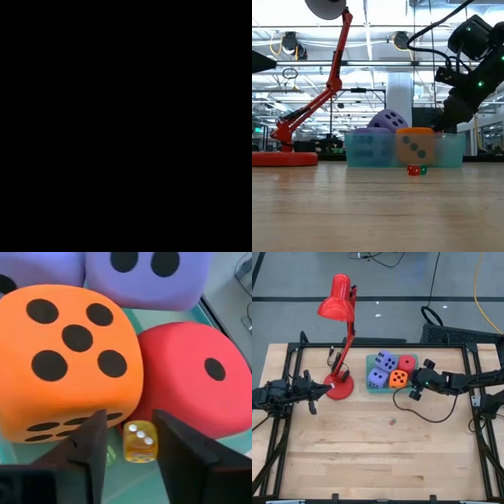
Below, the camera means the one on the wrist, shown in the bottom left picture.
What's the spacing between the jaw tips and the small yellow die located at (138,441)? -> 1.3 cm from the fingertips.
